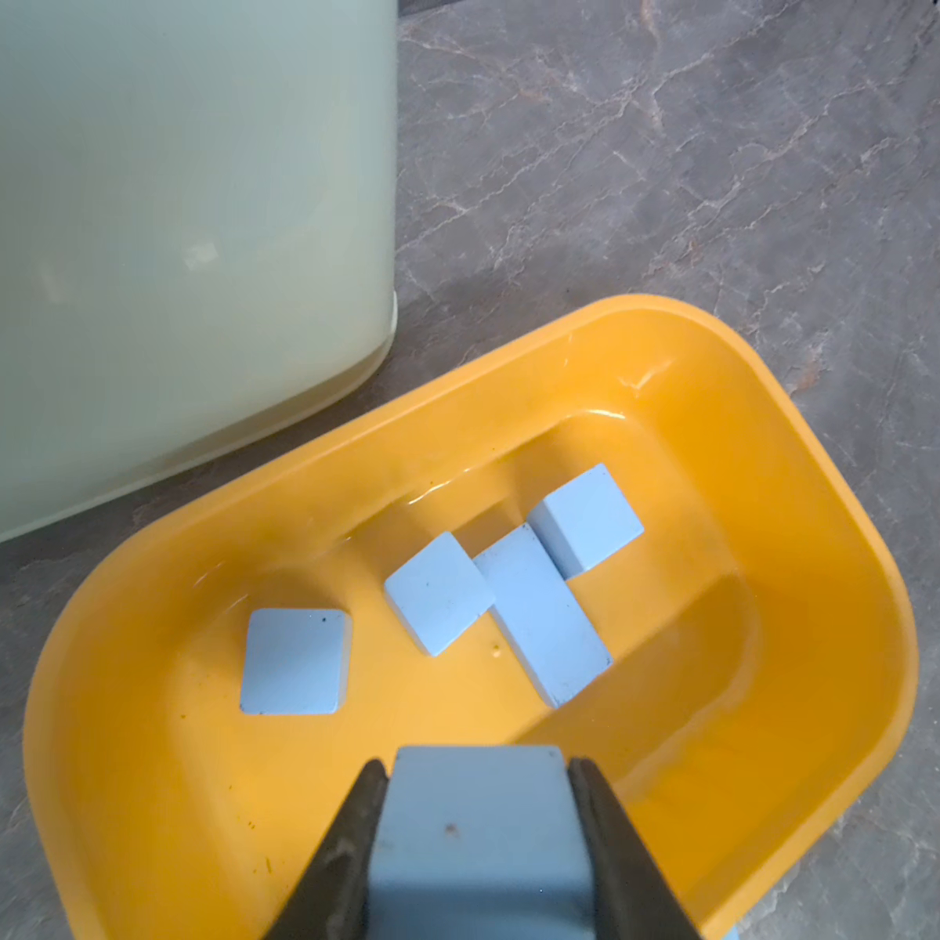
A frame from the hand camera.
Not the length, the width: how wide is the light-blue block at column 547, row 628? Width-wise, the light-blue block at column 547, row 628 comes in at 30 millimeters.
how wide would u say the blue cube at column 297, row 660 is The blue cube at column 297, row 660 is approximately 32 millimeters in width.
The blue cube at column 297, row 660 vs the yellow tray, which is nearer the lens? Depth-wise, of the blue cube at column 297, row 660 and the yellow tray, the nearer is the blue cube.
Say the depth of the light-blue block at column 547, row 628. The light-blue block at column 547, row 628 appears at a camera distance of 199 millimeters.
